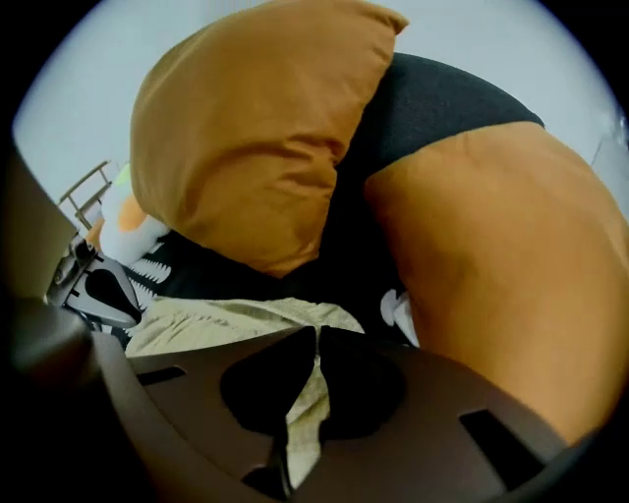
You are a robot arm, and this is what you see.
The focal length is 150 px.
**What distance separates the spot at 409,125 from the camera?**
I'd say 0.150 meters.

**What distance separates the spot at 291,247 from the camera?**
I'd say 0.170 meters.

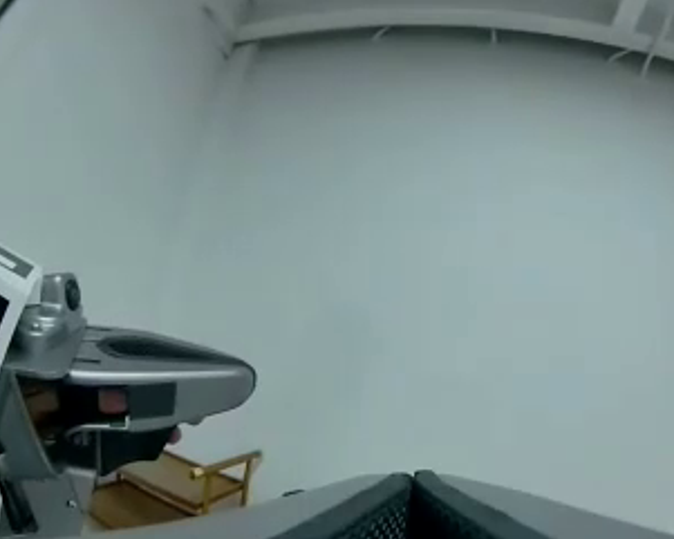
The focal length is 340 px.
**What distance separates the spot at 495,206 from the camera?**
I'd say 1.265 meters.

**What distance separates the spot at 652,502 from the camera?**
I'd say 0.754 meters.

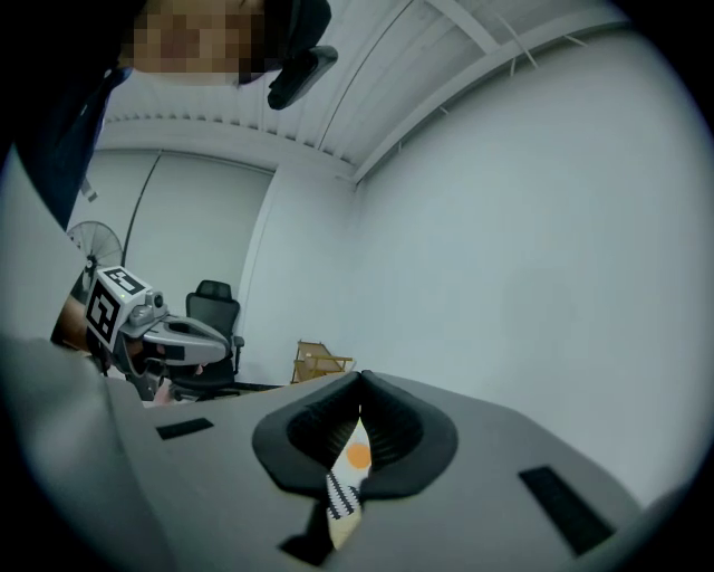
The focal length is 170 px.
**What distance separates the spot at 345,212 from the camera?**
I'd say 2.246 meters.

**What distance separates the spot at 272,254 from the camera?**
I'd say 1.847 meters.

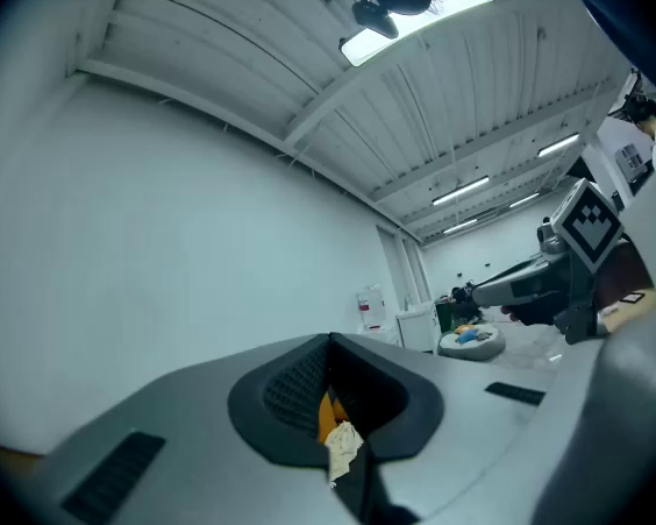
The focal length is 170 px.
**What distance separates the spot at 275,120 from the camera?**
I'd say 1.443 meters.

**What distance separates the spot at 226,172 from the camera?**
I'd say 1.185 meters.

